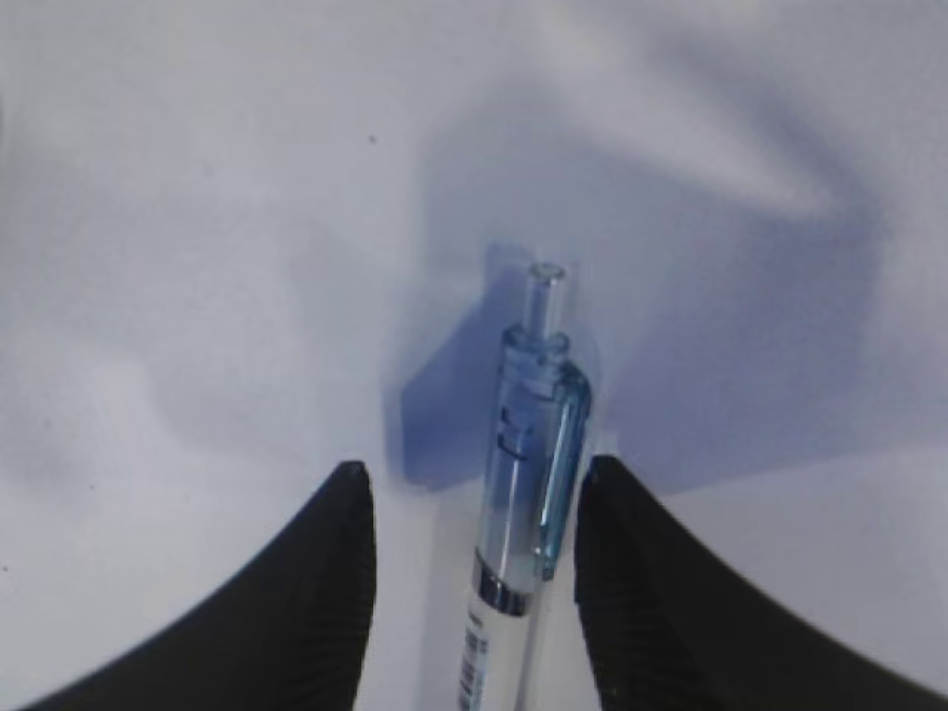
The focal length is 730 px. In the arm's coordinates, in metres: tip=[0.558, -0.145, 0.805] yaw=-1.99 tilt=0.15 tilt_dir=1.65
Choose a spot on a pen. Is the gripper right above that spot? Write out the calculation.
Pen: at (526, 491)
Where the gripper would land: (474, 446)
Gap right in the picture ~ 0.008 m
Gap up in the picture ~ -0.002 m
Picture right, in the arm's axes = (cos(yaw), sin(yaw)) = (cos(-1.99), sin(-1.99)) = (-0.407, -0.913)
Picture up, in the arm's axes = (-sin(yaw), cos(yaw)) = (0.913, -0.407)
Move = gap right * picture right + gap up * picture up = 0.008 * (-0.407, -0.913) + (-0.002) * (0.913, -0.407) = (-0.005, -0.006) m
Goal = tip + move = (0.558, -0.145) + (-0.005, -0.006) = (0.553, -0.151) m
Distance to move = sqrt((-0.005)**2 + (-0.006)**2) = 0.008 m
Lined up (within 0.02 m)? 0.008 < 0.02, so yes
